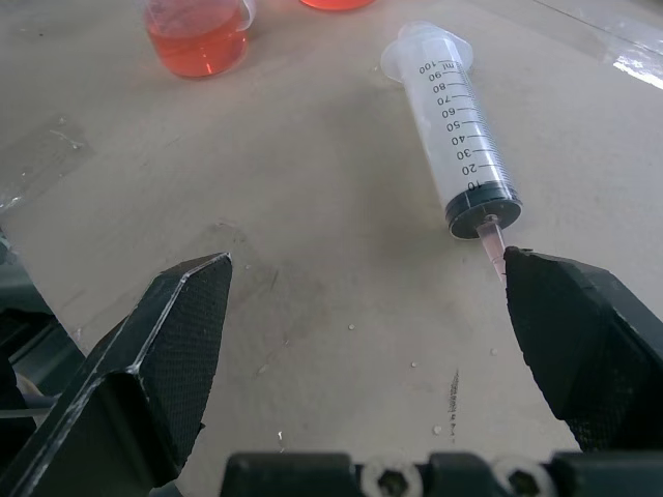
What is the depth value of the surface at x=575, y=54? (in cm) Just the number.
26.9
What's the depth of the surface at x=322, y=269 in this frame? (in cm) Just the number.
20.1
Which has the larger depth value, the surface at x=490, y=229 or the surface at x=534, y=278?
surface at x=490, y=229
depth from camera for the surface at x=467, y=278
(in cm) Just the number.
18.9
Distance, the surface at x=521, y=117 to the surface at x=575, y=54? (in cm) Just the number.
7.9
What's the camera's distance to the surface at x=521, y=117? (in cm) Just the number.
24.0
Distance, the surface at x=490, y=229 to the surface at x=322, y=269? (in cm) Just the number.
8.3
